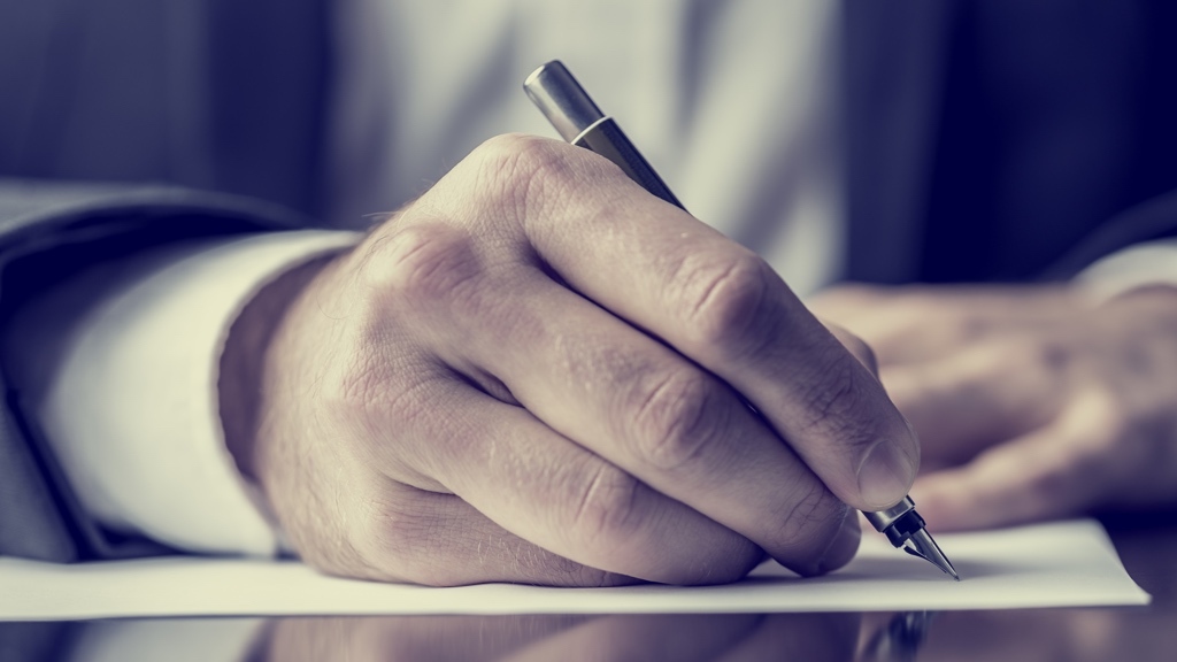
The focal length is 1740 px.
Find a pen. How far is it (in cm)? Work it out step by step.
Pixel: (636, 167)
Edges: (540, 67), (958, 579)
Size in pixels = sqrt((958 - 540)**2 + (579 - 67)**2) = 661 px
Real size ~ 12.7 cm
Distance from the camera = focal length * real size / size in pixels = 1740 * 12.7 / 661 = 33.4 cm
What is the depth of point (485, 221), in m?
0.314
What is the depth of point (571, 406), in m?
0.302
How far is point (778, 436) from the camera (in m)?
0.310
